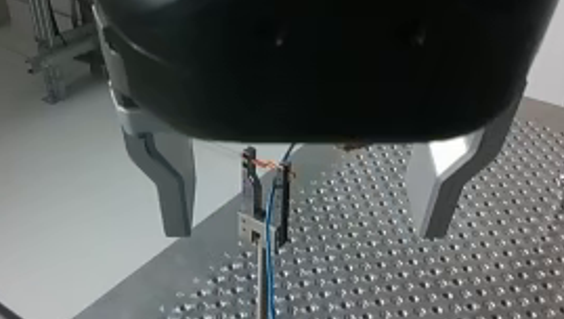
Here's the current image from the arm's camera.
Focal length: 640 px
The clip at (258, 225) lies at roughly 15.6in from the camera.
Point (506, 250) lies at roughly 22.3in from the camera.
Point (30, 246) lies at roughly 62.3in from the camera.
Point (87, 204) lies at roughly 67.7in from the camera.
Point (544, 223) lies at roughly 23.6in from the camera.
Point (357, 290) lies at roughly 20.4in from the camera.
